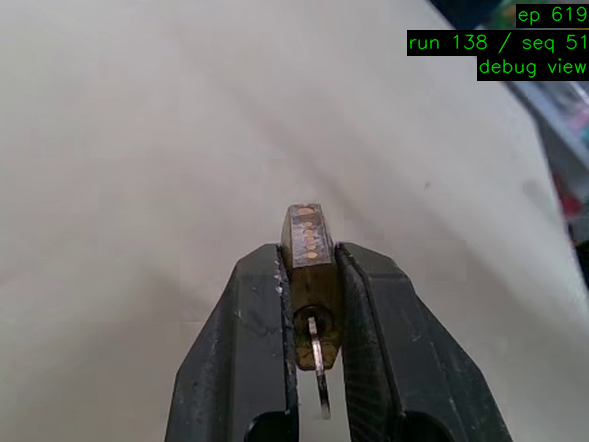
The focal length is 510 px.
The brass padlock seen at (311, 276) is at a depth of ninety-three millimetres.
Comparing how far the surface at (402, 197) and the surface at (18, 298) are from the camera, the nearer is the surface at (18, 298).
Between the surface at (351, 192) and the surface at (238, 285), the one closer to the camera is the surface at (238, 285).
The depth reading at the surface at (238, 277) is eighty-one millimetres.
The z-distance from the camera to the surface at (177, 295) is one hundred one millimetres.
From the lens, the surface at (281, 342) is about sixty-eight millimetres away.
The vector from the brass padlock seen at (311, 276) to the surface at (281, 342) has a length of twenty-six millimetres.
